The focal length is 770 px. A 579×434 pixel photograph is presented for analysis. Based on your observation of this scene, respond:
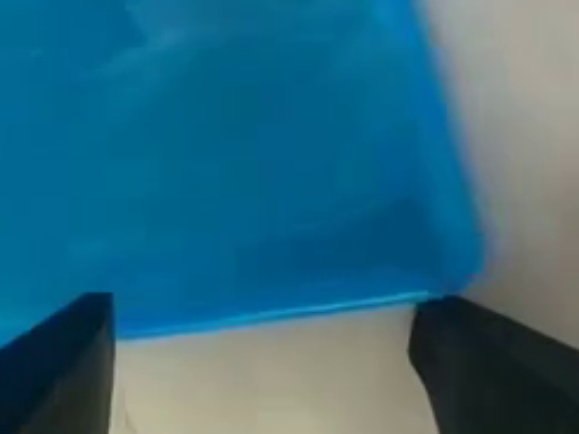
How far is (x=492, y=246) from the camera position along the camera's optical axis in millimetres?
99

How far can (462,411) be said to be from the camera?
0.321ft

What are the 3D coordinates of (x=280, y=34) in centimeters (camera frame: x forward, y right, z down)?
(10.7, -0.2, -2.6)

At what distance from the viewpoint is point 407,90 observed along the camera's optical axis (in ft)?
0.33

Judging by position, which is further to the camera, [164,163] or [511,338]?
[164,163]

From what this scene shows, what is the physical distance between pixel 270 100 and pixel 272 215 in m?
0.02

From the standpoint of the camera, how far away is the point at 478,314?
9.9cm

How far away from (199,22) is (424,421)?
66mm

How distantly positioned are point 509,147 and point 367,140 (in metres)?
0.02

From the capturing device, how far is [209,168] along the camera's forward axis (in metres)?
0.12

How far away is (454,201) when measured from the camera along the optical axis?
0.10 meters

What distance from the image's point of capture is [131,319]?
0.438ft

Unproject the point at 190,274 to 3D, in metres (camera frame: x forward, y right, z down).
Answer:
(0.125, -0.016, 0.009)

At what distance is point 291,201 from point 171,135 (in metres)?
0.02

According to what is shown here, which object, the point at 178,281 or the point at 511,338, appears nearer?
the point at 511,338

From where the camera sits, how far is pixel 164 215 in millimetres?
125

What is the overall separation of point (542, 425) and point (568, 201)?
0.03m

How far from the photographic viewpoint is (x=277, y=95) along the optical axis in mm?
110

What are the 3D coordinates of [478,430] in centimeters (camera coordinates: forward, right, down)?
(9.3, 2.2, 2.5)

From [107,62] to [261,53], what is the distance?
0.03m
